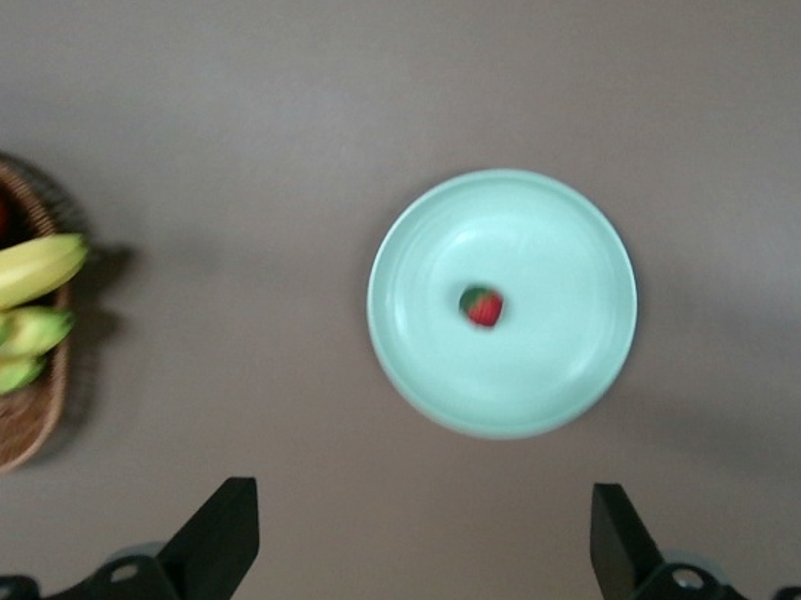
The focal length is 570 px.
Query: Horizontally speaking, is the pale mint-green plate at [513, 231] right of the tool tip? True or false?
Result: True
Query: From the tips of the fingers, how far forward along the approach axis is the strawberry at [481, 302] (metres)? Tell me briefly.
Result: Close to 0.268 m.
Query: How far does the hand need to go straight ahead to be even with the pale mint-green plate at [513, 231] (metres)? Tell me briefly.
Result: Around 0.273 m forward.
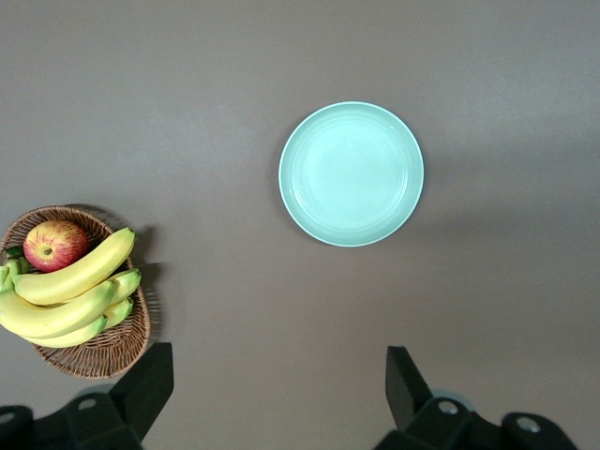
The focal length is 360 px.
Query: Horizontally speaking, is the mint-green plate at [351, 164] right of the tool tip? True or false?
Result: True
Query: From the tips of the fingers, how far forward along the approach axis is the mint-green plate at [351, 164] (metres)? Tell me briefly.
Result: Close to 0.363 m.
